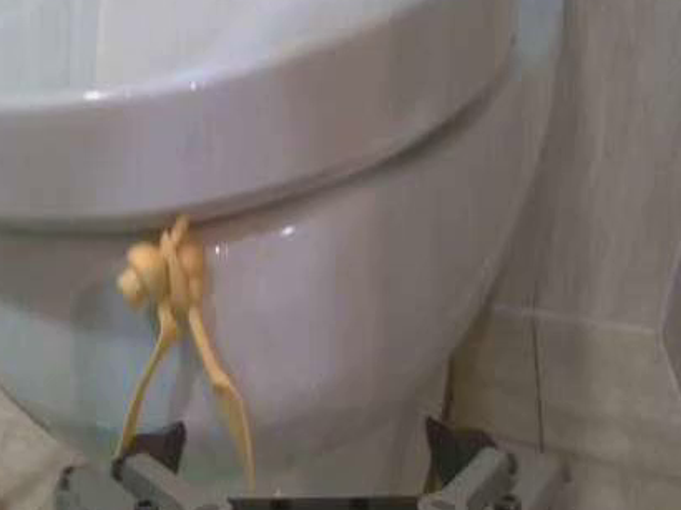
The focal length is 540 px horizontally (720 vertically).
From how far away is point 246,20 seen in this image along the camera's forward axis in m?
0.212

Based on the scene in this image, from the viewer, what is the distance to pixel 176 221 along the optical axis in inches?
7.79

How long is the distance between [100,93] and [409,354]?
167 millimetres

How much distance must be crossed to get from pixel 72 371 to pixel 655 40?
77.3cm

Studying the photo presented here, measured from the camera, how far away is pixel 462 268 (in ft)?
0.974

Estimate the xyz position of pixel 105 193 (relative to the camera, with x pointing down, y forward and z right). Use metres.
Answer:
(-0.018, 0.198, -0.090)

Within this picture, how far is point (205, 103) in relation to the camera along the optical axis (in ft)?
0.642

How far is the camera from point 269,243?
0.719 feet

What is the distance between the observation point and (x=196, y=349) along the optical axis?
0.670 feet

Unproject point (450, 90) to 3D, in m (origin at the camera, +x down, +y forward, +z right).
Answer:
(-0.057, 0.255, 0.050)

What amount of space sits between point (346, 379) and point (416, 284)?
0.049 meters

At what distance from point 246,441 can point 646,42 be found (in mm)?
724

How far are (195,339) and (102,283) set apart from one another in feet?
0.133

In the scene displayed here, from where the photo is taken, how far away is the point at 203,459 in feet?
0.752

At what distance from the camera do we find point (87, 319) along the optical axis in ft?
0.677

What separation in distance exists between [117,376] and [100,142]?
71 millimetres

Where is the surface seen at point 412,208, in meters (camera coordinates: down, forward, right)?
(-0.016, 0.252, 0.032)

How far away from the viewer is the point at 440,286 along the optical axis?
28.0cm
